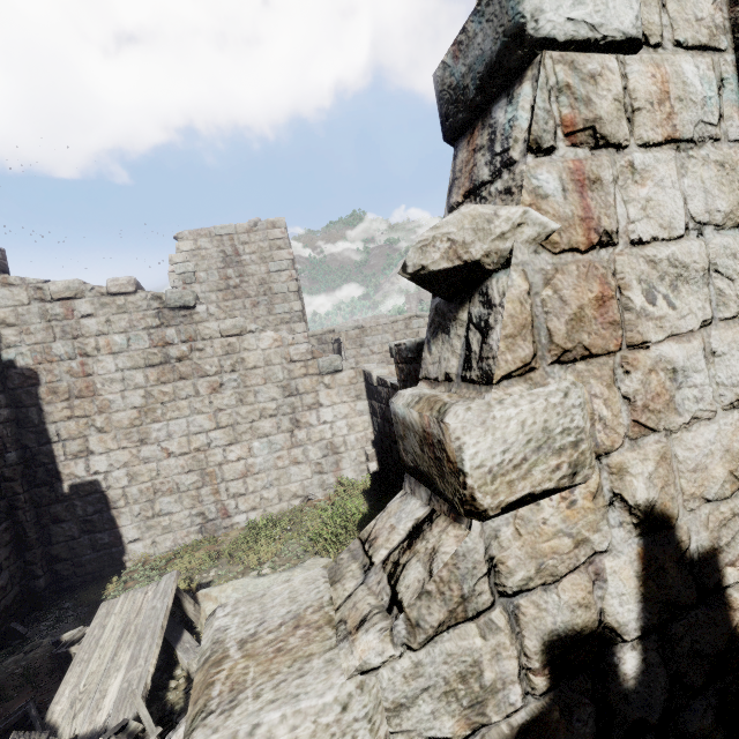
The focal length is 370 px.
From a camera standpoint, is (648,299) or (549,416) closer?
(549,416)

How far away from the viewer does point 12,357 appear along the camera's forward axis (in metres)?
8.62

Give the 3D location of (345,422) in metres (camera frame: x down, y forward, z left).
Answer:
(1.54, 10.85, 0.70)

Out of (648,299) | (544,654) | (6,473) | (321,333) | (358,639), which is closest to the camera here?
(358,639)

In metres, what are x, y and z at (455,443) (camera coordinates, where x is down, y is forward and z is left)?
(0.30, 1.51, -0.35)

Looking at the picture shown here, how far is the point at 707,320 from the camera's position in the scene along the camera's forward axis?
1958mm

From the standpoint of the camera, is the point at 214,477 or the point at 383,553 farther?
the point at 214,477

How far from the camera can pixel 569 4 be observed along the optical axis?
64.1 inches

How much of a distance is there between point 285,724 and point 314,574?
0.75m

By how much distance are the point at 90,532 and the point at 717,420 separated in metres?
11.8

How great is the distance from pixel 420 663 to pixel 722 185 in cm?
279

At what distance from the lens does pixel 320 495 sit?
1060cm

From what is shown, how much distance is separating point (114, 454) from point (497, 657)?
10.3 metres

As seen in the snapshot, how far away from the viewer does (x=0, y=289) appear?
8586 millimetres

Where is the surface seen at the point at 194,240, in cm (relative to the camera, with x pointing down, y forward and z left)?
(-498, 1428, 676)

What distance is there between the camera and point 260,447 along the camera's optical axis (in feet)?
33.2

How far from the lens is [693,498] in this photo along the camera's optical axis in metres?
1.92

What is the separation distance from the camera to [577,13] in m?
1.64

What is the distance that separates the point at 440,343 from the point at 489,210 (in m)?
0.71

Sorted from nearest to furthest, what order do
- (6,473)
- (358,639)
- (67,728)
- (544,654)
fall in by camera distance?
(358,639), (544,654), (67,728), (6,473)

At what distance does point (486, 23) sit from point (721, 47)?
1.32 m

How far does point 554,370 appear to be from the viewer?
5.44ft

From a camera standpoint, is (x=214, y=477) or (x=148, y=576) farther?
(x=214, y=477)
